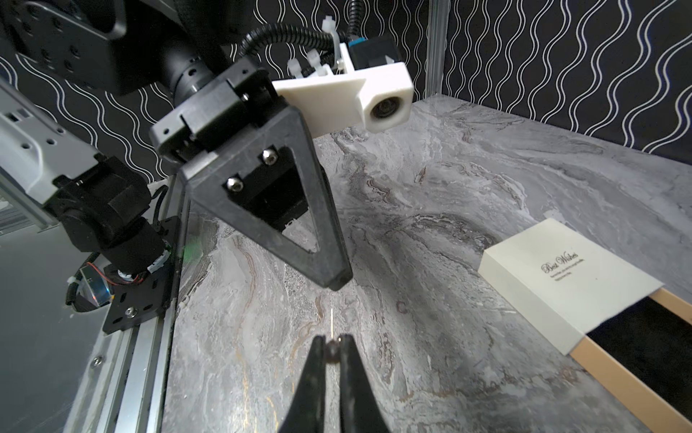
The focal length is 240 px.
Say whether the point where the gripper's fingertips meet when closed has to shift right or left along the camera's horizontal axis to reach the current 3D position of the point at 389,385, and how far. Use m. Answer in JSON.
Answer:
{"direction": "right", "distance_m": 0.046}

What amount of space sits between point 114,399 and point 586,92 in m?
0.804

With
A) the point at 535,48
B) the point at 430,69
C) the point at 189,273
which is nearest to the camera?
the point at 189,273

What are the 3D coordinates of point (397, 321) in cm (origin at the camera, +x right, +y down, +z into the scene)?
(6.4, 10.6, 25.2)

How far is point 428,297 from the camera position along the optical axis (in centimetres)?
26.5

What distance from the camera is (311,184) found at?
13.5 centimetres

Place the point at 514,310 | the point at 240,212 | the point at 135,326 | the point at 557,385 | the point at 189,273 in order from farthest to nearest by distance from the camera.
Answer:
the point at 189,273
the point at 135,326
the point at 514,310
the point at 557,385
the point at 240,212

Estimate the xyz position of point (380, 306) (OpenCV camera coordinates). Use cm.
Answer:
(4.9, 9.7, 26.6)

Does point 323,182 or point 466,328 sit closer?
point 323,182

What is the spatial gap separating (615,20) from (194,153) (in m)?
0.633

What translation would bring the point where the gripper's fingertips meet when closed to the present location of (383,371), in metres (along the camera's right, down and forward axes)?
(0.043, 0.084, 0.125)

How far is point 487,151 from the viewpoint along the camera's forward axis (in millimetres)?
454

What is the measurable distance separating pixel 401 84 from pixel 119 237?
0.371 m

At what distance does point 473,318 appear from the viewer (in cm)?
24.1

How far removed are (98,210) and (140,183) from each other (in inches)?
2.31

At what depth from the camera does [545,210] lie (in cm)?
32.7

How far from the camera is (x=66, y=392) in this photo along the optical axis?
252 mm

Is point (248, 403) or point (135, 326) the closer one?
point (248, 403)

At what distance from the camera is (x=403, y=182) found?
429 millimetres

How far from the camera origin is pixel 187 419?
0.218 m

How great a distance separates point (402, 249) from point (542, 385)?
6.69 inches

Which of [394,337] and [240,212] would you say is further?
[394,337]

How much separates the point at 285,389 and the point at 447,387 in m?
0.142

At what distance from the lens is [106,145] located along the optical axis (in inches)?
20.74

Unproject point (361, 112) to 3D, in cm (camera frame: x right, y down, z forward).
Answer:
(1.9, -6.8, 17.8)

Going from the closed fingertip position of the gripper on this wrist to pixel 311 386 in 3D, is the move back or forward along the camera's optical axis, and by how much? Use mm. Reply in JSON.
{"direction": "back", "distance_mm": 32}

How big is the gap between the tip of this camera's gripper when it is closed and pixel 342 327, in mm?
173
